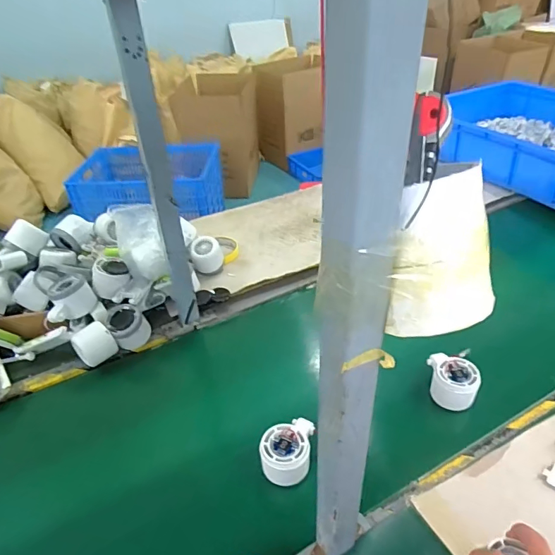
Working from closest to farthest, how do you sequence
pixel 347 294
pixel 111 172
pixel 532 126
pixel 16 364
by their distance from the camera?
1. pixel 347 294
2. pixel 16 364
3. pixel 532 126
4. pixel 111 172

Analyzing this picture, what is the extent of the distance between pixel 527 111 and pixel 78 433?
147.8 centimetres

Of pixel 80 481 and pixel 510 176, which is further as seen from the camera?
pixel 510 176

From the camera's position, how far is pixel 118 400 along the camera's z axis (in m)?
0.704

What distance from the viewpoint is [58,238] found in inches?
31.76

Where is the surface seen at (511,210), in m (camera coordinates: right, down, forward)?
(0.573, -0.160, 1.119)

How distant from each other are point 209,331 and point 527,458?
50.4 centimetres

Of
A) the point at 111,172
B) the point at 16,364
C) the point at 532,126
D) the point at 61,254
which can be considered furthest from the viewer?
the point at 111,172

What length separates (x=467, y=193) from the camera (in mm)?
258

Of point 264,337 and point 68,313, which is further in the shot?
point 264,337

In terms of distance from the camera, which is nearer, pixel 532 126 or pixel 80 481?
pixel 80 481

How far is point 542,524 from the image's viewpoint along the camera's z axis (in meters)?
0.476

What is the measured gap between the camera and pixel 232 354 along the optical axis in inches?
31.07

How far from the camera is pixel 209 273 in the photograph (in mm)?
857

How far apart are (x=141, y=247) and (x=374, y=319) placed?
1.814ft

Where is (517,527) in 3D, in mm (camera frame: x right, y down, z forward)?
(231, 242, 422)

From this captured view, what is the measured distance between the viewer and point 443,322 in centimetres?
26.4

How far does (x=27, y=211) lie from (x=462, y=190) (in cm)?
269.4

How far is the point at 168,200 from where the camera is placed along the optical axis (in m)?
0.634

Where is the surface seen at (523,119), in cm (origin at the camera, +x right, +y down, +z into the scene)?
(73.8, -46.9, 138.5)

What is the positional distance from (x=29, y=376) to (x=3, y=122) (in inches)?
90.40

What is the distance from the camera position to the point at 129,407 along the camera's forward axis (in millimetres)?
708

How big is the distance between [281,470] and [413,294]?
34.2 centimetres
